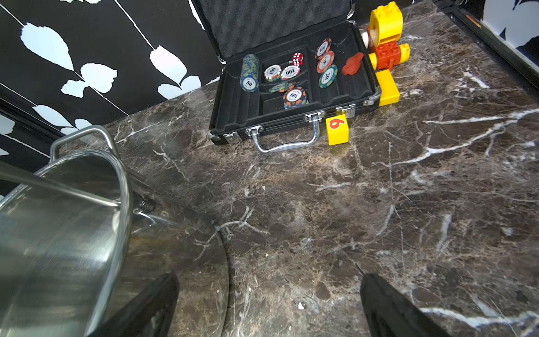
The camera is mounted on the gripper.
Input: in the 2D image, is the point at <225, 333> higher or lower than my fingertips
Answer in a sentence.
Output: The point at <225, 333> is lower in the 2D image.
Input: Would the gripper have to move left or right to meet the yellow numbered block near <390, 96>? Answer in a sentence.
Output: In this image, the yellow numbered block near <390, 96> sits on the gripper's right.
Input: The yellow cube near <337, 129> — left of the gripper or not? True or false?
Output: False
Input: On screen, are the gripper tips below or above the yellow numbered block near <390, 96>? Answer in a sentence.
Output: The gripper tips appear below the yellow numbered block near <390, 96> in the picture.
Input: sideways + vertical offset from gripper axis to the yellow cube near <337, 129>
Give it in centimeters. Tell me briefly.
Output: Move the gripper 9.7 centimeters right and 2.2 centimeters up.
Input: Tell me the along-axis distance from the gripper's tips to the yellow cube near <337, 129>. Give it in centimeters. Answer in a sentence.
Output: The yellow cube near <337, 129> lies ahead of the gripper tips, along the gripper axis, by 19.9 centimeters.
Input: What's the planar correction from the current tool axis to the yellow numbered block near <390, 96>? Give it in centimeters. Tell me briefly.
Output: The gripper should go 17.5 centimeters right and 5.9 centimeters up.
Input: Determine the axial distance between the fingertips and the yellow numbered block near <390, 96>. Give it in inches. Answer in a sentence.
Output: Counting only the direction the gripper points, the yellow numbered block near <390, 96> is ahead of the jaw tips by 8.9 inches.
